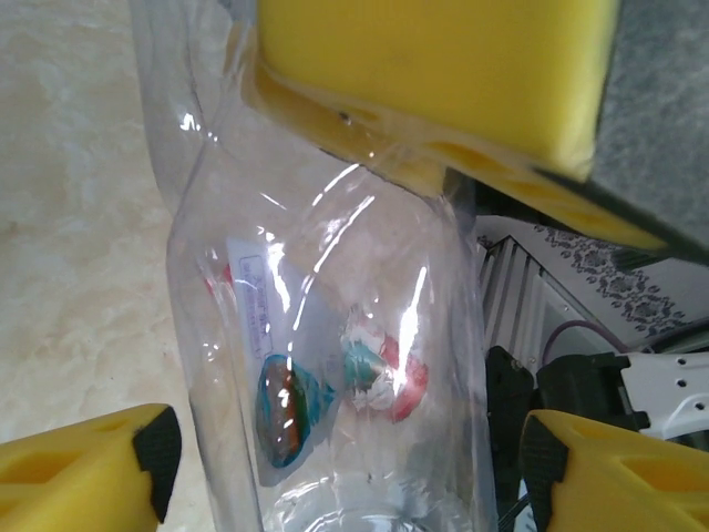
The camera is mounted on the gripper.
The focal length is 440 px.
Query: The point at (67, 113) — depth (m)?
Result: approximately 0.359 meters
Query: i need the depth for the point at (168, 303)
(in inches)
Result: approximately 13.2 inches
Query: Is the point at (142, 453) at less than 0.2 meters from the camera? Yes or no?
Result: yes
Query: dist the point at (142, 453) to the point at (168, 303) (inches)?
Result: approximately 10.8 inches
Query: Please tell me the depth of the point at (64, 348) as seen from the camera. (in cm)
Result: approximately 28.4 centimeters
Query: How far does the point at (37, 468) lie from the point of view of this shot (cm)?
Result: approximately 7.1 centimeters
